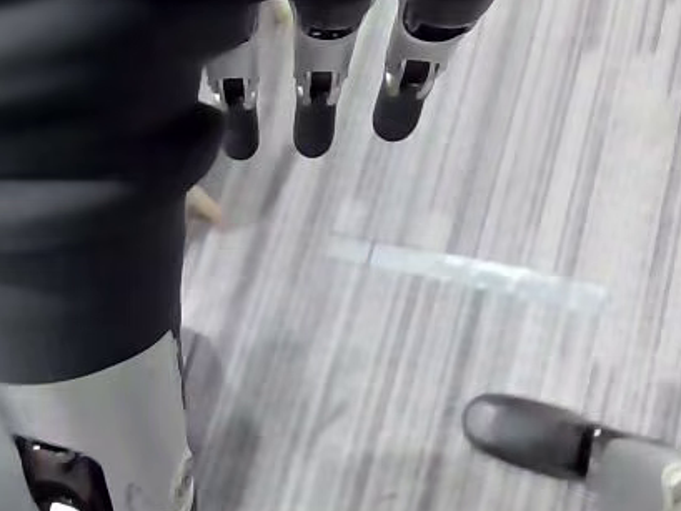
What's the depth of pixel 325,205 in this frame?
68.9cm
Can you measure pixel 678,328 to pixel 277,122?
54.4cm
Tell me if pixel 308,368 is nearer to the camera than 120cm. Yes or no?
yes
